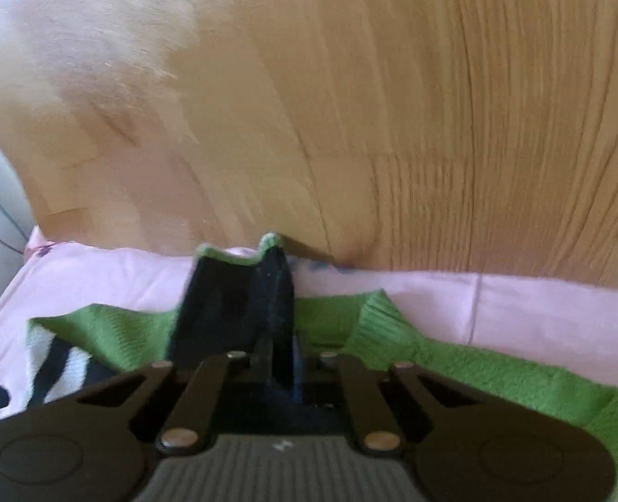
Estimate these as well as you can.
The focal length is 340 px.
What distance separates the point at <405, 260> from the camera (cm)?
about 21.7 cm
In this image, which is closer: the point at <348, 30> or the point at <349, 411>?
the point at <349, 411>
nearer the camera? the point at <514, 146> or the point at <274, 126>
the point at <514, 146>
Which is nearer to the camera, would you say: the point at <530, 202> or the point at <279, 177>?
the point at <530, 202>
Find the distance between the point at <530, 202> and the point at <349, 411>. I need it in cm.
about 14.7 cm
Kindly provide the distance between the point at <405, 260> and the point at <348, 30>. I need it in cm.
about 14.5 cm
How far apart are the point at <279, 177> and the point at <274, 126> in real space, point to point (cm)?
about 3.6 cm
